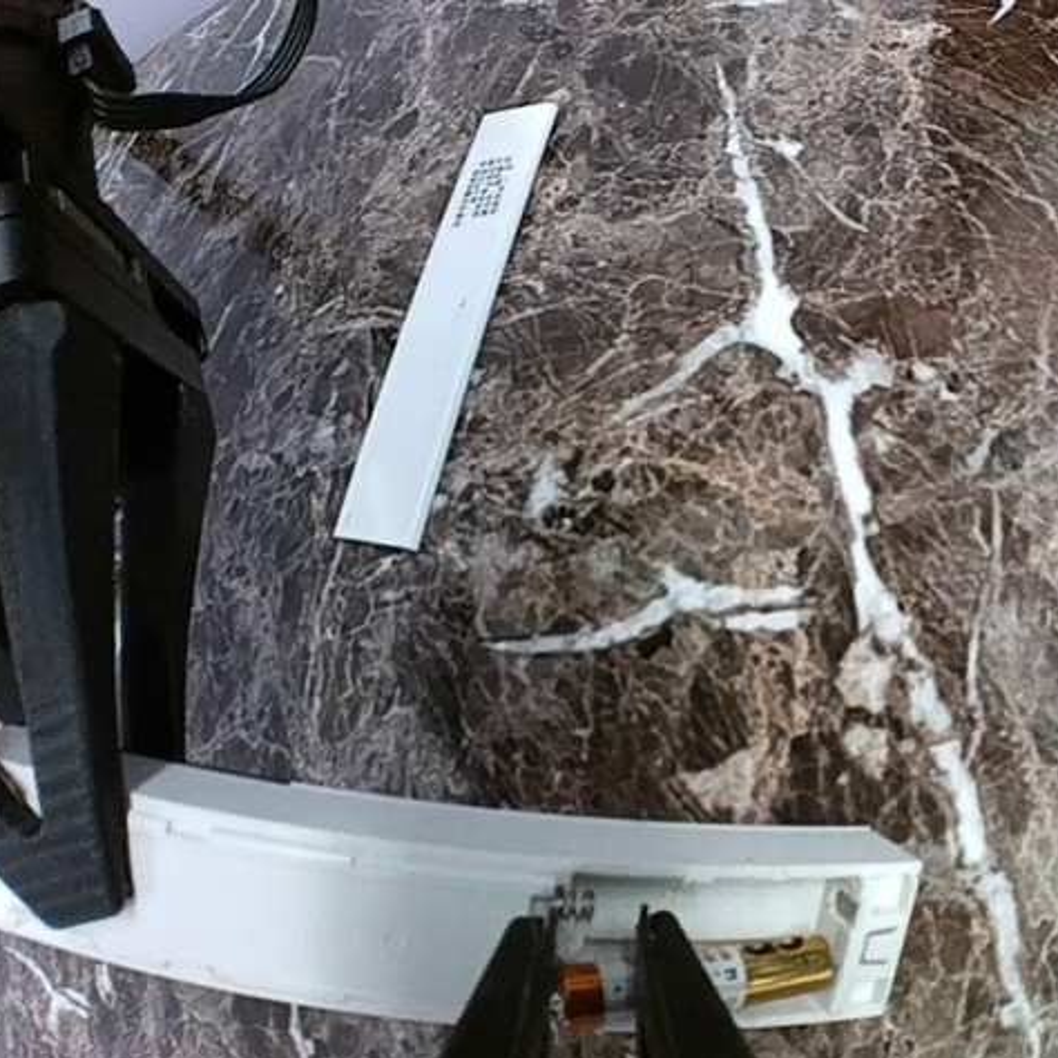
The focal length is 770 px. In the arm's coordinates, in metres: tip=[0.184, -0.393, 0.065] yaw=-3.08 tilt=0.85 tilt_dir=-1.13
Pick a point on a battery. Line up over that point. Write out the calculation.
Battery: pixel (762, 967)
Spot straight below the gripper: (609, 937)
Error right in the image ≈ 0.019 m
Error up in the image ≈ -0.007 m
Image right, in the arm's axes = (cos(yaw), sin(yaw)) = (cos(-3.08), sin(-3.08)) = (-0.998, -0.062)
Image up, in the arm's axes = (-sin(yaw), cos(yaw)) = (0.062, -0.998)
Move = error right · image right + error up · image up = 0.019 · (-0.998, -0.062) + (-0.007) · (0.062, -0.998) = (-0.019, 0.006) m
Goal = tip + move = (0.184, -0.393) + (-0.019, 0.006) = (0.165, -0.387) m
Distance to move = √((-0.019)² + 0.006²) = 0.01992 m
Lined up before the move (within 0.02 m)? 0.01992 < 0.02, so yes
